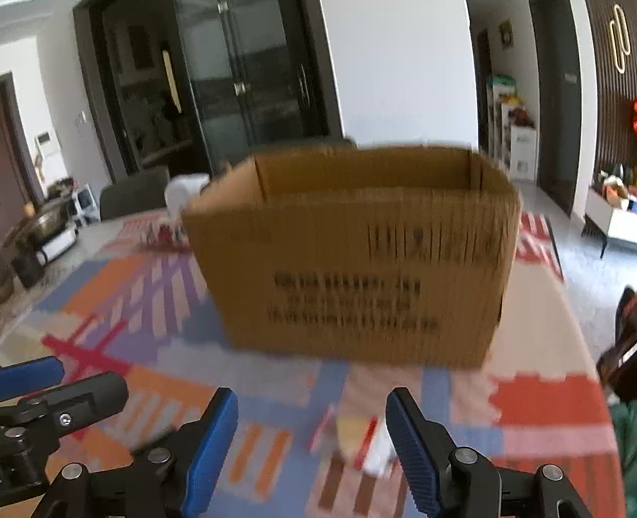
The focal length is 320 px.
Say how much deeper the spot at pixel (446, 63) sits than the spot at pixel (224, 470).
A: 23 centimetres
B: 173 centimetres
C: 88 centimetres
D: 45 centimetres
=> C
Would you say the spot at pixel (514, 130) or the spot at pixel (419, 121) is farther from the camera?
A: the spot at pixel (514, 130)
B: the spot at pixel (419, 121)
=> A
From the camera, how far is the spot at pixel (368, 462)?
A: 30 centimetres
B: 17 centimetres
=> B
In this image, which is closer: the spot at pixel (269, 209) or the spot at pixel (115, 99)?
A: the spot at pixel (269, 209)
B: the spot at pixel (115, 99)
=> A
